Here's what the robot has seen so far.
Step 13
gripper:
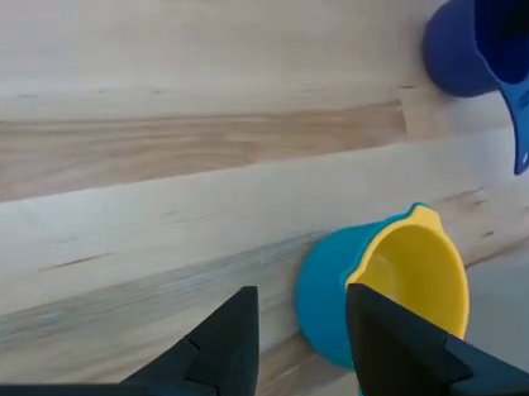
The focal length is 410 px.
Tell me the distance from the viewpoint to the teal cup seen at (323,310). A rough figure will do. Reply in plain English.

Around 205 mm.

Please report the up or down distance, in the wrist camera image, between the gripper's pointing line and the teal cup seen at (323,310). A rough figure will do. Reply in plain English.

Just 52 mm down.

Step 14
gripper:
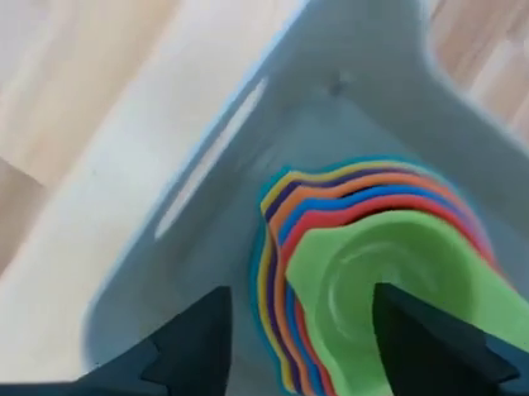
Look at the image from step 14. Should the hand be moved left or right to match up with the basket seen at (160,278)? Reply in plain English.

Left, no doubt.

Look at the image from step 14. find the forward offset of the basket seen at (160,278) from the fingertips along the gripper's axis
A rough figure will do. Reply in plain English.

65 mm more.

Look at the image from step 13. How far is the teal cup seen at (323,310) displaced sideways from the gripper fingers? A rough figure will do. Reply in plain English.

19 mm right, more or less.

